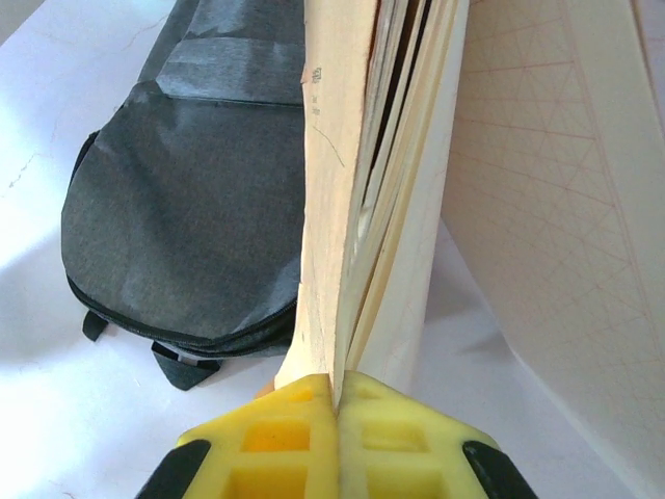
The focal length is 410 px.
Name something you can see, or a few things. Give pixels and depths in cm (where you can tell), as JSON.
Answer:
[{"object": "notebook", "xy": [330, 208]}, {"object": "bag", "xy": [177, 218], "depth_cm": 34.5}]

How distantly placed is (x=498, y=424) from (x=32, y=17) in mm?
718

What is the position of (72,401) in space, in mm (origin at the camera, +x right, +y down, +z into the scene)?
(-231, 136, 362)

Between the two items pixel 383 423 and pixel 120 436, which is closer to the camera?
pixel 383 423

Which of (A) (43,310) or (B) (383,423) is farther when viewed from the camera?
(A) (43,310)

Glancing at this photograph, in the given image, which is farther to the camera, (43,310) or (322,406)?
(43,310)

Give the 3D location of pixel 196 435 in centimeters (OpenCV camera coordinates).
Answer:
(-2.2, 3.0, 6.6)

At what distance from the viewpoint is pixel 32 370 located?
15.00 inches

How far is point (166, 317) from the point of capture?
1.002 feet

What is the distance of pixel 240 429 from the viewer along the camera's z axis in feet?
0.222

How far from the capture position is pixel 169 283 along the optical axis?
0.318 meters

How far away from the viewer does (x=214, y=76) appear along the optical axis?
369mm

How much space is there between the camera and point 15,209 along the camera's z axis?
1.464ft

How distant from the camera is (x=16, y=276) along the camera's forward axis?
1.373ft

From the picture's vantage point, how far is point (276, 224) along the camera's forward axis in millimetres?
329

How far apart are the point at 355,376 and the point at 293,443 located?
2.2cm

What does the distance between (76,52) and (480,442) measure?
615 mm

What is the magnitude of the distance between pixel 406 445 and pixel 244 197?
292mm
